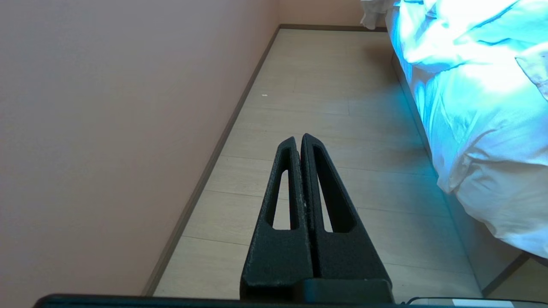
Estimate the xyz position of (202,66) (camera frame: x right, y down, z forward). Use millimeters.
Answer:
(-227, -288, 872)

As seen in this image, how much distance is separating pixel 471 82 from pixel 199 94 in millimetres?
712

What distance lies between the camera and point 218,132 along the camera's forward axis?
3.565 ft

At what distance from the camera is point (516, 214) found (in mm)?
477

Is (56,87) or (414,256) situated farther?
(414,256)

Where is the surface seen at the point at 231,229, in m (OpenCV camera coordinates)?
(-0.139, 0.229, 0.897)

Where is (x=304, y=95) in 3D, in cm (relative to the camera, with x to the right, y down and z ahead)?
(15.5, -32.6, 144.5)

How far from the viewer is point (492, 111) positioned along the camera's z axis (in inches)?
18.10

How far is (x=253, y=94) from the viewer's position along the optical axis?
145.7cm

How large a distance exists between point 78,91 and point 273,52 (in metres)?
1.540

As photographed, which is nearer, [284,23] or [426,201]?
[426,201]

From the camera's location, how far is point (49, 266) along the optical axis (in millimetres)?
416

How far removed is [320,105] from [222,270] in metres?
0.913

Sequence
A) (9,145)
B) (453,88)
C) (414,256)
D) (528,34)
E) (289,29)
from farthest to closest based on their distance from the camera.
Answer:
(289,29) → (414,256) → (453,88) → (528,34) → (9,145)

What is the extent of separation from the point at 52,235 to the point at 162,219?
332 mm

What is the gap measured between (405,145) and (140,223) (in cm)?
101.9

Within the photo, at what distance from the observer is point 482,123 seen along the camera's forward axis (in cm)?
46.6

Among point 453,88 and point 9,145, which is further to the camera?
point 453,88

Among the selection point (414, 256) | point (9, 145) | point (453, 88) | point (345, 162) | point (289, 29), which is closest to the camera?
point (9, 145)

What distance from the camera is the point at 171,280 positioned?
779mm

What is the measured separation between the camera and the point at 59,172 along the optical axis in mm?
411

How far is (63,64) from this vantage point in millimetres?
392

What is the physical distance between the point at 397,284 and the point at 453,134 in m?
0.439
